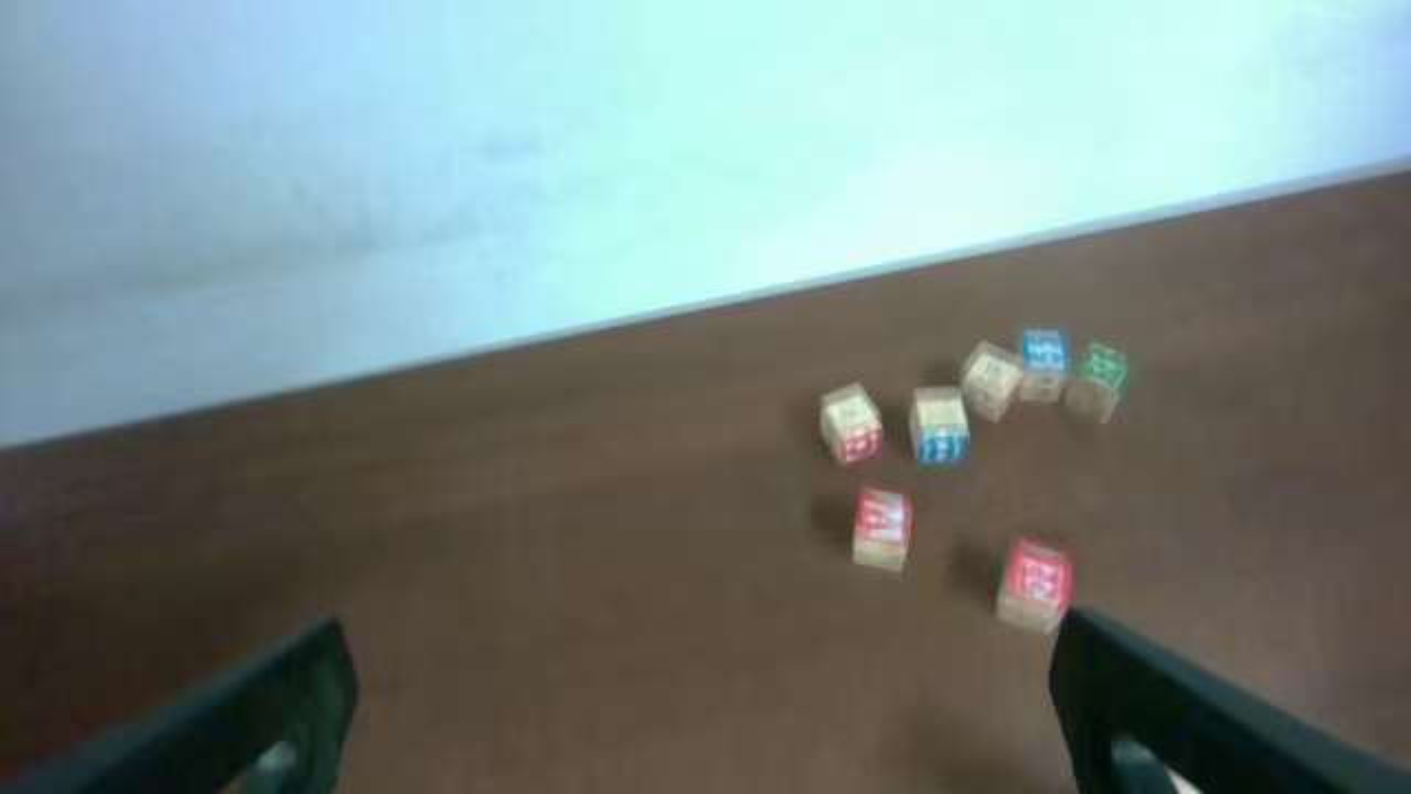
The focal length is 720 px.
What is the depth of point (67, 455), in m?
0.557
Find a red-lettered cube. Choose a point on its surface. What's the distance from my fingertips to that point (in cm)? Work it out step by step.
Where the fingertips would meet: pixel (701, 652), depth ≈ 9.5 cm
Red-lettered cube: pixel (885, 508), depth ≈ 42.8 cm
Forward = object depth - fingertip depth = 42.8 - 9.5 = 33.3 cm
Right of the fingertips ≈ 10.7 cm
Down from the fingertips ≈ 3.2 cm
Distance = sqrt(forward^2 + right^2 + down^2) = sqrt(33.3^2 + 10.7^2 + 3.2^2) = 35.1 cm
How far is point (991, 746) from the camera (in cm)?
37.1
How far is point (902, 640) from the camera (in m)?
0.410
